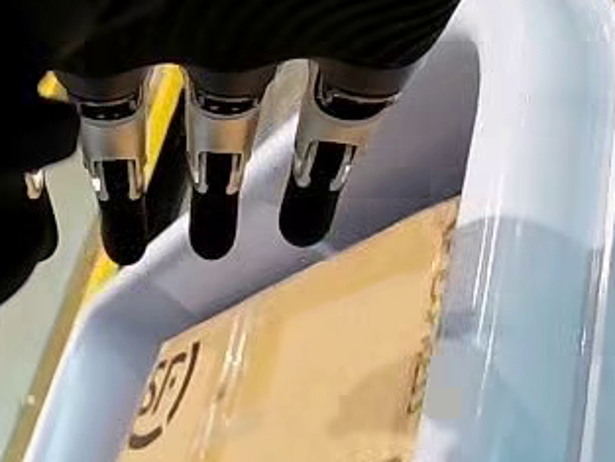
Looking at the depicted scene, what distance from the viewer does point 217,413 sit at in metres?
0.30

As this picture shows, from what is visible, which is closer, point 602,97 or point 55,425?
point 602,97

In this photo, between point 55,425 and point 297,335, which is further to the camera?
point 55,425

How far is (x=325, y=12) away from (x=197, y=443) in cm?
25.3

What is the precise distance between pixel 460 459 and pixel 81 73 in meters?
0.10

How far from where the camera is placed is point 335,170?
0.493ft

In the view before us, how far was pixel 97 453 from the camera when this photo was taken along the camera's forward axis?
418 mm

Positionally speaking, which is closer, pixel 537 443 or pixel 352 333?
pixel 537 443

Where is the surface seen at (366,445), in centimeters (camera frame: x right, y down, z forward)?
(2.0, 7.1, 20.7)

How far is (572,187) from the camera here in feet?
0.51

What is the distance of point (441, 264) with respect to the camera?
224mm

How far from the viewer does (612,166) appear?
163mm

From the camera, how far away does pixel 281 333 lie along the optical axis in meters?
0.28

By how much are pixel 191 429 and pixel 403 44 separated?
25.5 cm

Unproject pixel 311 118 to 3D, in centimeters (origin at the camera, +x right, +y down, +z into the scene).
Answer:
(0.0, -2.3, 14.1)

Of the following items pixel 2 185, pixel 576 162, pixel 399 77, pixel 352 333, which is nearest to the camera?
pixel 2 185

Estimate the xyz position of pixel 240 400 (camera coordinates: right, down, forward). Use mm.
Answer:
(-30, 79, 286)

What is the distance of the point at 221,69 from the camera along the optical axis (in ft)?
0.32

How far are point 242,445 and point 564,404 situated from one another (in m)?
0.17

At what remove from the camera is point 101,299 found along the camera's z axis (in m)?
0.44

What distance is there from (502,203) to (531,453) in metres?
0.06

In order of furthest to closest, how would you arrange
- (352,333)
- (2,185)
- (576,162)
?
(352,333)
(576,162)
(2,185)

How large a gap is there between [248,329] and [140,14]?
253 millimetres
